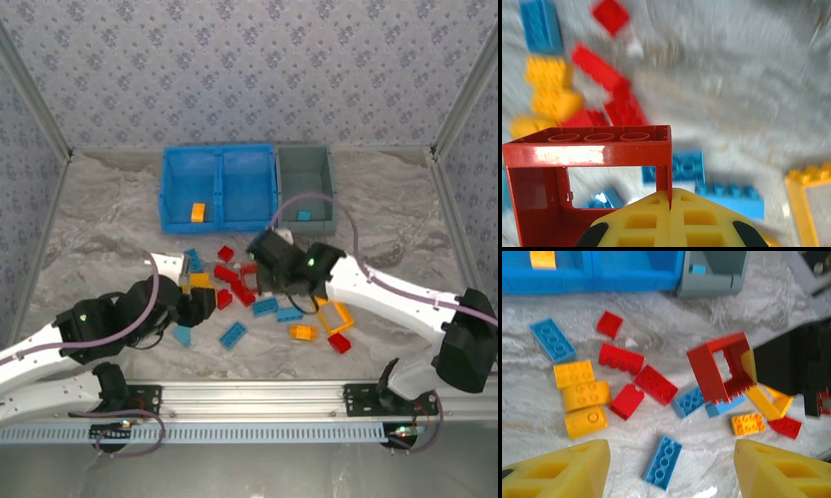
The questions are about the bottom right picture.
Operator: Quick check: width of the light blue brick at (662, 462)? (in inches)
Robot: 1.4 inches
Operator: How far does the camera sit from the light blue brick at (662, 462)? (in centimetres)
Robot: 27.4 centimetres
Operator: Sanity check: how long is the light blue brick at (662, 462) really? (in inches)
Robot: 2.5 inches
